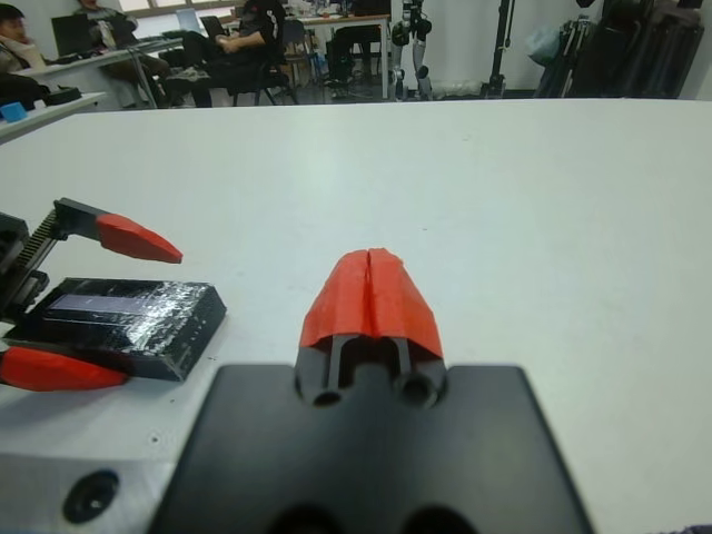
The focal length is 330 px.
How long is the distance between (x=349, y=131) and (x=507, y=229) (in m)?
0.321

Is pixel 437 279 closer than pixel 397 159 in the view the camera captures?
Yes

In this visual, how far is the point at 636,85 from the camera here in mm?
1799

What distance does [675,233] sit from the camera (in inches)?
9.91

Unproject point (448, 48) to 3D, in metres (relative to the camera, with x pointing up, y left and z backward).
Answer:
(1.919, -0.656, -2.644)

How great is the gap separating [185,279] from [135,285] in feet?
0.133

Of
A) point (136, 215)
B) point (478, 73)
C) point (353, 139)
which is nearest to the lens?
point (136, 215)

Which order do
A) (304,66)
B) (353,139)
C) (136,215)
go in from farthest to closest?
1. (304,66)
2. (353,139)
3. (136,215)

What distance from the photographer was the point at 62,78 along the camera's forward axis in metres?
1.925

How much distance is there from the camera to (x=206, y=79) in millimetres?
2249

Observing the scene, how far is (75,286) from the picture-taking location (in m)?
0.211

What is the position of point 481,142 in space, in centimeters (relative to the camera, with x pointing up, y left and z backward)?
(18.5, -14.6, -42.3)

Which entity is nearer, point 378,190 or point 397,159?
point 378,190

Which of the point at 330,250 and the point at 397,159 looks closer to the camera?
the point at 330,250

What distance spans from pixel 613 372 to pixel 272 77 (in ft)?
9.467

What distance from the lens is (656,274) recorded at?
0.716 ft

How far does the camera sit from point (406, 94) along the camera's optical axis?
2.839 meters

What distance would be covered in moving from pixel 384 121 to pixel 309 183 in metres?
0.231

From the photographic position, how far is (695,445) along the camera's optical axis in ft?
0.447

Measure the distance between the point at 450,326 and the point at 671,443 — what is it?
0.356 feet

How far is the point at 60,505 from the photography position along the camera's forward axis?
5.28 inches

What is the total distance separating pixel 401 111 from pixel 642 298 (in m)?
0.482

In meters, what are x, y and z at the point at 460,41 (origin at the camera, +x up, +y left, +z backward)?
(1.940, -0.733, -2.596)
